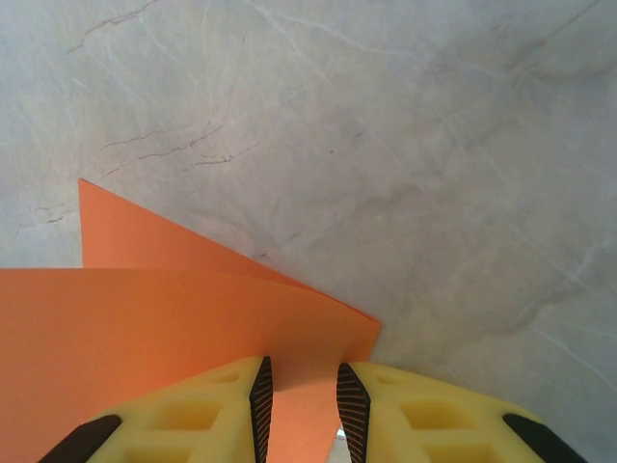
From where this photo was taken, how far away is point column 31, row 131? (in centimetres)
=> That's 11.5 centimetres.
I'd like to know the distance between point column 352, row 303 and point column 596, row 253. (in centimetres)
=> Approximately 4.5 centimetres.
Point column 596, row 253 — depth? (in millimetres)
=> Close to 60 millimetres.
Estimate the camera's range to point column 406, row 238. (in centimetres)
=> Roughly 7.3 centimetres from the viewpoint.
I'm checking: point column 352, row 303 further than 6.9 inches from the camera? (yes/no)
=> no
